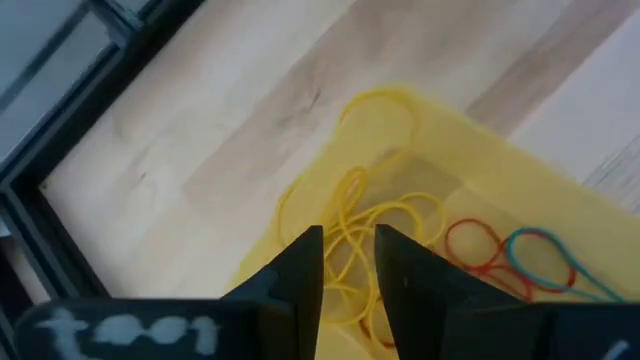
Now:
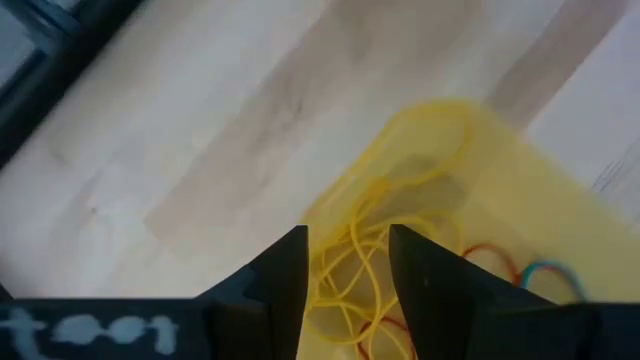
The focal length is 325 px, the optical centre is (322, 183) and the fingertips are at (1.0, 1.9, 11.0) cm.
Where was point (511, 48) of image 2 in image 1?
[512, 45]
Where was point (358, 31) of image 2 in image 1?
[376, 29]
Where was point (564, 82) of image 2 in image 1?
[564, 80]
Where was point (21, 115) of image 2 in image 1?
[96, 96]
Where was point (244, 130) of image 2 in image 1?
[269, 113]
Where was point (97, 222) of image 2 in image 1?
[144, 186]
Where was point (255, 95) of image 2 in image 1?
[281, 83]
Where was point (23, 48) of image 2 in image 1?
[101, 43]
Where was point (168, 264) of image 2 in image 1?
[197, 224]
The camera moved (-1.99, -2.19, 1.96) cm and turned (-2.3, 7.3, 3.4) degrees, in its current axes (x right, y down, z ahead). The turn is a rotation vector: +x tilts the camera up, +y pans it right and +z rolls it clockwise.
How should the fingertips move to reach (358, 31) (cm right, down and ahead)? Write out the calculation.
Match in image 1: (376, 29)
Lens distortion: small
Corrected for the turn = (376, 29) rotated by (2.3, -7.3, -3.4) degrees = (325, 13)
Parallax in x = 325 - 358 = -33 px
Pixels from centre = 325 - 322 = 3 px
Depth = (focal length × move right - pixels from centre × move ahead) / parallax = (325 × (-1.99) - 3 × 1.96) / (-33) = (-646.75 - 5.88) / (-33) = -652.63 / (-33) = 19.8 cm
Right of the camera = (x - centre x) × depth / focal length = (358 - 322) × 19.8 / 325 = 2.2 cm
Down from the camera = (y - centre y) × depth / focal length = (31 - 183) × 19.8 / 325 = -9.3 cm
From the fingertips = (right, down, depth) - fingertips = (2.2, -9.3, 19.8) - (1.0, 1.9, 11.0) = (1.2, -11.2, 8.8) cm
If I closed now, would that point be between the fingertips? no
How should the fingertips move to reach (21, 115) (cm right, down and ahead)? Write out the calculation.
Match in image 1: (96, 96)
Lens distortion: small
Corrected for the turn = (96, 96) rotated by (2.3, -7.3, -3.4) degrees = (19, 88)
Parallax in y = 88 - 115 = -27 px
Pixels from centre = 88 - 183 = -95 px
Depth = (focal length × move down - pixels from centre × move ahead) / parallax = (325 × (-2.19) - (-95) × 1.96) / (-27) = (-711.75 - (-186.2)) / (-27) = -525.55 / (-27) = 19.5 cm
Right of the camera ≈ -18.3 cm
Down from the camera ≈ -4.1 cm
From the fingertips = (right, down, depth) - fingertips = (-18.3, -4.1, 19.5) - (1.0, 1.9, 11.0) = (-19.3, -6.0, 8.5) cm
If I closed now, would that point be between the fingertips? no
